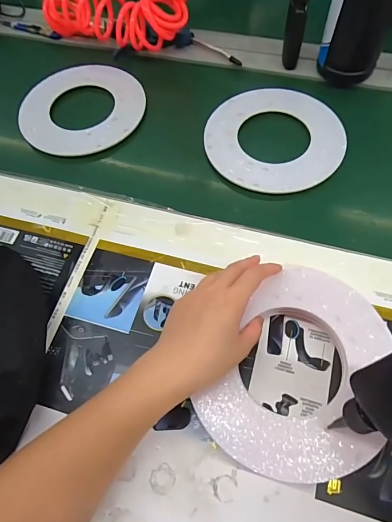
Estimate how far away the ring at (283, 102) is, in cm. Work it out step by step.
Opposite edges: (203, 141), (347, 141)
Physical size ≈ 20.3 cm
Apparent size = 347 - 203 = 144 px
Focal length ≈ 360 px
Distance = focal length · physical size / apparent size = 360 · 20.3 / 144 = 50.8 cm
